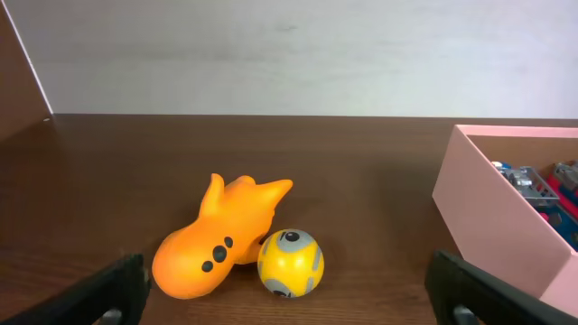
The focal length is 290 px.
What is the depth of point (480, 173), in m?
0.277
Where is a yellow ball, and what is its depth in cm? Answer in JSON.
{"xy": [290, 262], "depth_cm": 23.9}
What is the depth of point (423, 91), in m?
0.582
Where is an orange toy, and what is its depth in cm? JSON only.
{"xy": [200, 252], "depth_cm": 23.5}
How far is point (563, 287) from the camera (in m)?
0.190
